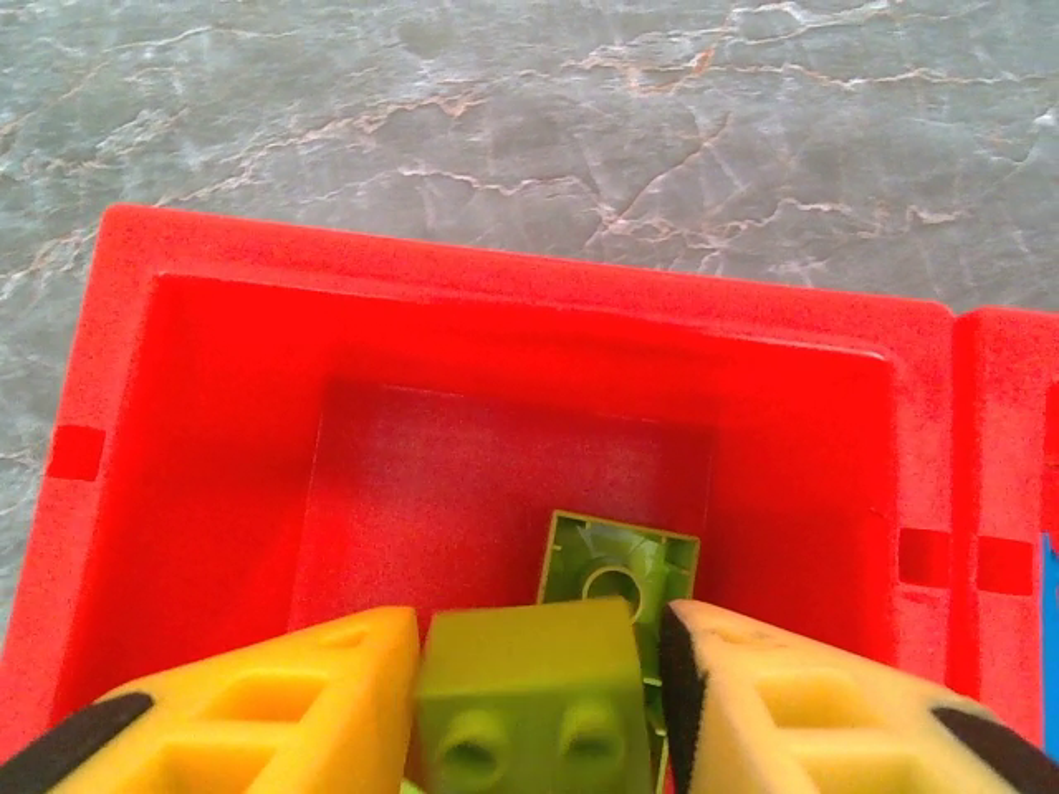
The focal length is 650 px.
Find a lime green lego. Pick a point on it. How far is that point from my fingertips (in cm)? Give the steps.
Where the fingertips would meet: at (529, 639), depth ≈ 9.4 cm
Lime green lego: at (527, 693), depth ≈ 7.7 cm
Forward = object depth − fingertip depth = 7.7 − 9.4 = -1.7 cm
Right of the fingertips ≈ -0.1 cm
Down from the fingertips ≈ 0.0 cm
Straight-line distance = √(forward² + right² + down²) = √((-1.7)² + (-0.1)² + 0.0²) = 1.7 cm
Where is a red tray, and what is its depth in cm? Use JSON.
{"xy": [318, 425], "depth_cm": 16.0}
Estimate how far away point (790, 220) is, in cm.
17.2
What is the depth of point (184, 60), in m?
0.177
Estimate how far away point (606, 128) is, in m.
0.175
